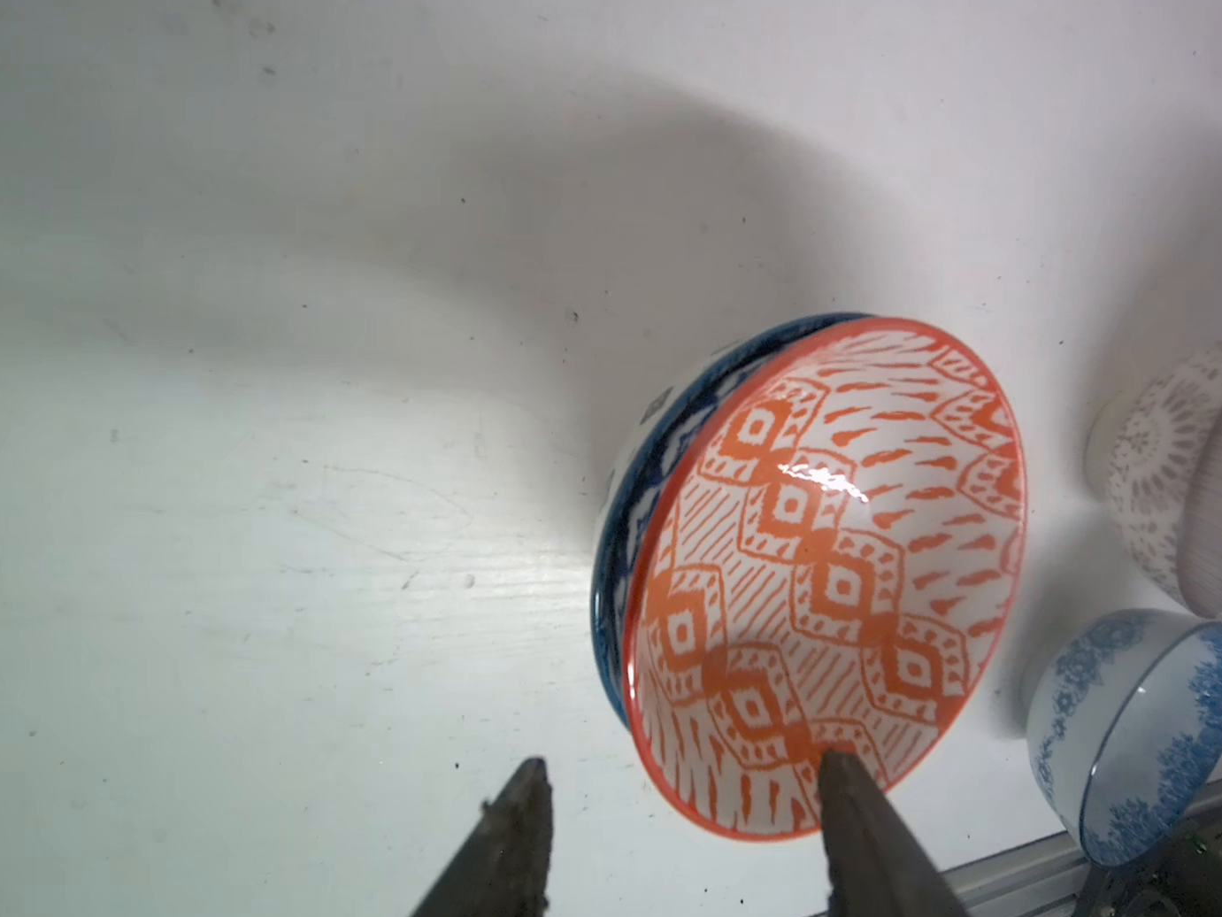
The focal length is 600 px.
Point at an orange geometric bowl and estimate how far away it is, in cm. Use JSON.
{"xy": [829, 567], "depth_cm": 19.2}
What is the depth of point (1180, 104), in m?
0.242
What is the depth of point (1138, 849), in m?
0.288
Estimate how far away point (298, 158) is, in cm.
13.1
